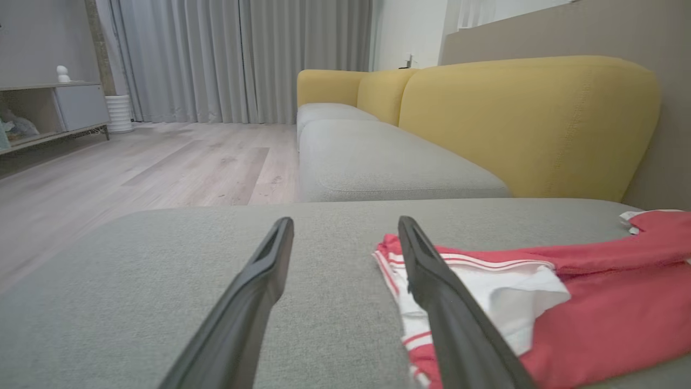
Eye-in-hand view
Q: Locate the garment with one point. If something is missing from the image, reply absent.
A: (594, 302)
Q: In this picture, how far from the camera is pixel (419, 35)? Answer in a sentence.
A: It's 1.97 metres away.
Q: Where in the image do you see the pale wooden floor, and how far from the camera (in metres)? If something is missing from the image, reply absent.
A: (162, 162), 1.79 metres
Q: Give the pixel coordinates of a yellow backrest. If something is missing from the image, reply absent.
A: (529, 124)
